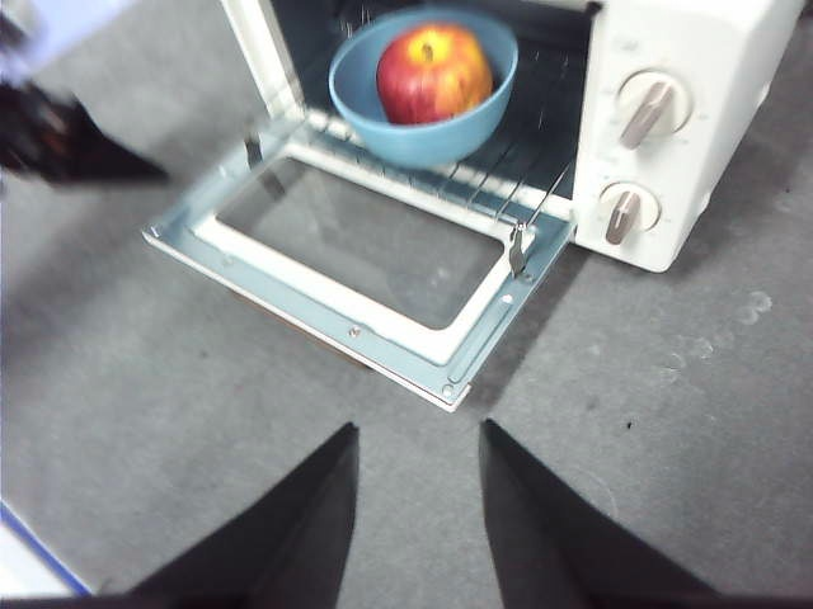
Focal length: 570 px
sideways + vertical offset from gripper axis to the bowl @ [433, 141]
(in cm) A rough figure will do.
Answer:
1 cm right, 4 cm up
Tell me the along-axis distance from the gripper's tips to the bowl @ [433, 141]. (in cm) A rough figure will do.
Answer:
about 26 cm
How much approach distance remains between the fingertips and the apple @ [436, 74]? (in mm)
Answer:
about 269 mm
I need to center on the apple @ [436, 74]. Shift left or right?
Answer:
right
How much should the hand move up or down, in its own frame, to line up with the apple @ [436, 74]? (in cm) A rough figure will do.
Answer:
8 cm up
